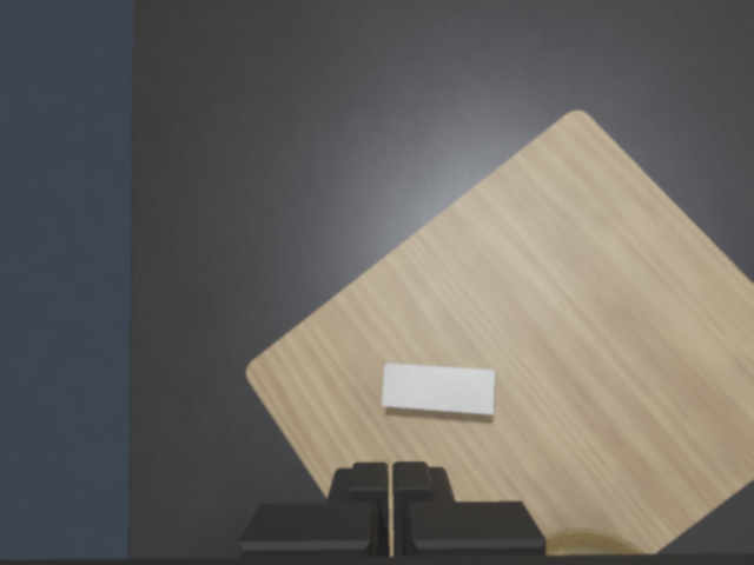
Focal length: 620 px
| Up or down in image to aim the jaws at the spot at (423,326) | Up. |
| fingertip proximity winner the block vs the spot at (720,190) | The block. |
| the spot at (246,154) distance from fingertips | 15.8 inches. |
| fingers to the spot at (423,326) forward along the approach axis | 11.6 inches. |
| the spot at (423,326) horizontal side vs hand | Right. |
